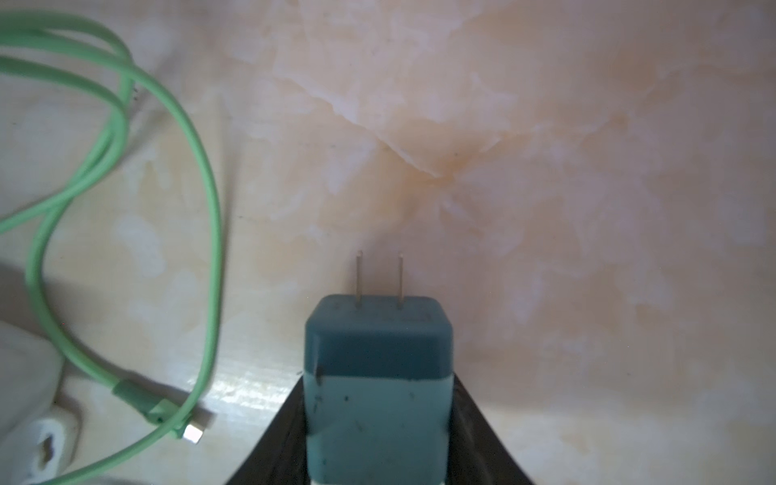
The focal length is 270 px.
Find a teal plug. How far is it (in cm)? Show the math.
Position in the image: (378, 342)
Opposite edges: (304, 369), (452, 369)
Size in the image = 452 - 304 = 148 px
Actual size ≈ 4.0 cm
Depth = focal length * actual size / size in the image = 270 * 4.0 / 148 = 7.3 cm
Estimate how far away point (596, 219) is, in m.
0.102
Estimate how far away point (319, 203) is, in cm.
10.5
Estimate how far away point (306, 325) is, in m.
0.075
